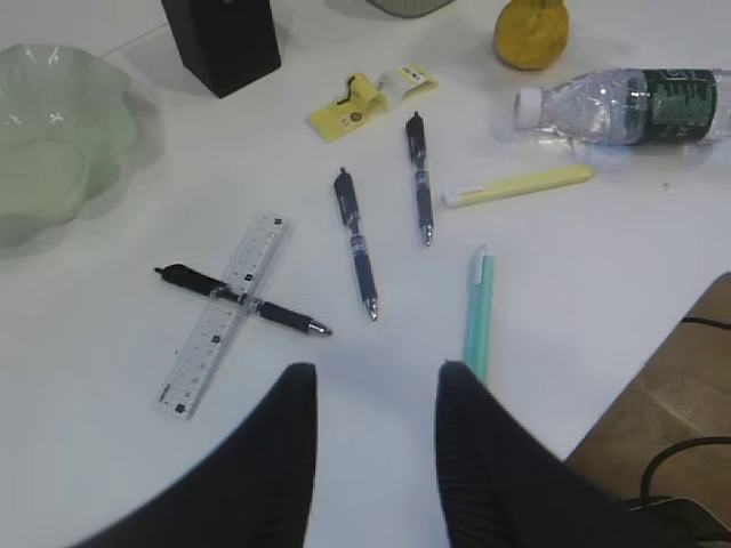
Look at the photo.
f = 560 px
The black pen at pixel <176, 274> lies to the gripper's left.
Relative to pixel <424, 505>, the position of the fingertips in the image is higher.
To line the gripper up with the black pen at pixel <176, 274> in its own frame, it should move 0.147m left and 0.092m down.
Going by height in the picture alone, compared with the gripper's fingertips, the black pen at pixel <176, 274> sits higher.
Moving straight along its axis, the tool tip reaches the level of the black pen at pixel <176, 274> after 0.287m.
